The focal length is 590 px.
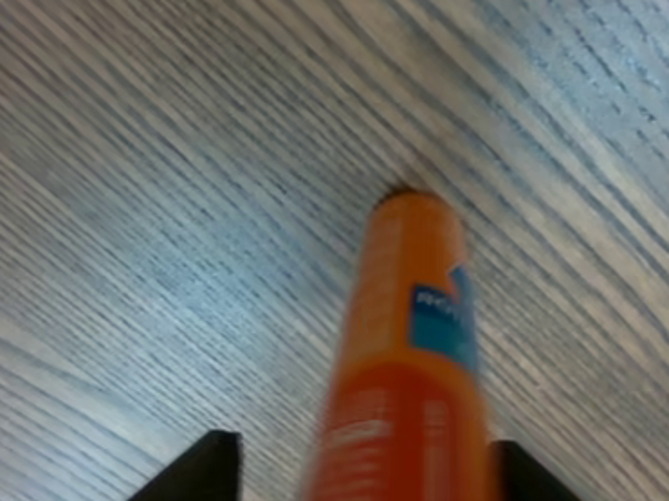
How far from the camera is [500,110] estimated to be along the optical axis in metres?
0.14

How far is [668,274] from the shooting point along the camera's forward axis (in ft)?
0.49

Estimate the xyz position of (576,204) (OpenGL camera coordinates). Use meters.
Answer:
(0.061, 0.012, -0.146)

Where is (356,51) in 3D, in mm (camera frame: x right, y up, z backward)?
(5, 47, -138)

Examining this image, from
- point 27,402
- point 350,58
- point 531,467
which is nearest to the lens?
point 531,467

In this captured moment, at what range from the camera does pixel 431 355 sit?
9.1 centimetres

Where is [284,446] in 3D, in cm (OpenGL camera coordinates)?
(-1.7, -6.5, -19.5)

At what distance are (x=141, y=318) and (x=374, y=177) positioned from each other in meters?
0.09

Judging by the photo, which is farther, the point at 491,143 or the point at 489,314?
the point at 489,314

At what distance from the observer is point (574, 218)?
5.81 inches

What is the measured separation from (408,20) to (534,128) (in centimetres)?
3.9

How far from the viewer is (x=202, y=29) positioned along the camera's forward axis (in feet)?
0.46

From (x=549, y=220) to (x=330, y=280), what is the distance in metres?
0.06

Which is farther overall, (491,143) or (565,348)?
(565,348)

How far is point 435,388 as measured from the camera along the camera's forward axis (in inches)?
3.33

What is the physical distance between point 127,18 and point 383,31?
6.2 centimetres

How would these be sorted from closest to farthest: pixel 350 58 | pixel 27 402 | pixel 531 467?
pixel 531 467, pixel 350 58, pixel 27 402

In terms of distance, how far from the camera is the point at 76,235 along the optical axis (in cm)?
17.1

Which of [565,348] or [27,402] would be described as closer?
[565,348]

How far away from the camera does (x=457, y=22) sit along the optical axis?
132mm

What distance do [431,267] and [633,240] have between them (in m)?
0.07

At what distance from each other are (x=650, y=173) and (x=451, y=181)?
48 millimetres

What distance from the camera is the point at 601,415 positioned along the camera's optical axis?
172mm
